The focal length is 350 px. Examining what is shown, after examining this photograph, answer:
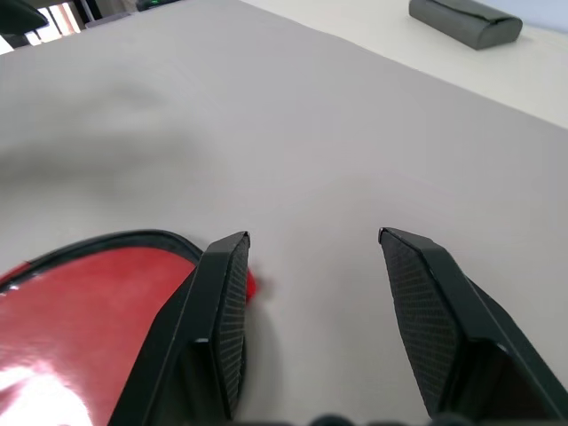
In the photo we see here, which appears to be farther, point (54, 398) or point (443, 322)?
point (54, 398)

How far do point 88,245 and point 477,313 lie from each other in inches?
9.45

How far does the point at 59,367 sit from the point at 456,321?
7.62 inches

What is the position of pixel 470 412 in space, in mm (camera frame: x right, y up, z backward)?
(35, -36, -64)

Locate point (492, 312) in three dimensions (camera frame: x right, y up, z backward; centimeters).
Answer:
(3.9, -1.8, -6.3)

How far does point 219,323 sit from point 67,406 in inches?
6.00

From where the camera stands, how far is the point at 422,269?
0.073 metres

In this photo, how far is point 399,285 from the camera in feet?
0.288

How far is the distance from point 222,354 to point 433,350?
41 mm

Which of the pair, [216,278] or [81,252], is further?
[81,252]

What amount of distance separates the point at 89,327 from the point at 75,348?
12 mm

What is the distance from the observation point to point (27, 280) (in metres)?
0.223

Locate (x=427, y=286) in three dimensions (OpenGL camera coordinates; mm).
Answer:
(30, -15, -70)

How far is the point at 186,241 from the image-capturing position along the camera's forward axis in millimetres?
226

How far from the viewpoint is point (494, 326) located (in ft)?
0.200

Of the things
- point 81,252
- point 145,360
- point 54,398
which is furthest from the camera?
point 81,252

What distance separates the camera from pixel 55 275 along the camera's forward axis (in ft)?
0.732

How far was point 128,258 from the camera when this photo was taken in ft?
0.736

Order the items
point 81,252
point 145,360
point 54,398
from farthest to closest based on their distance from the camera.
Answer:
point 81,252 → point 54,398 → point 145,360

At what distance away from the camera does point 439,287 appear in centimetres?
6.7

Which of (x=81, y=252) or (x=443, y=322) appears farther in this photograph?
(x=81, y=252)

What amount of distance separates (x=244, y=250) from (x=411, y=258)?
0.041 metres

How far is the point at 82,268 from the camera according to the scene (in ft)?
0.736
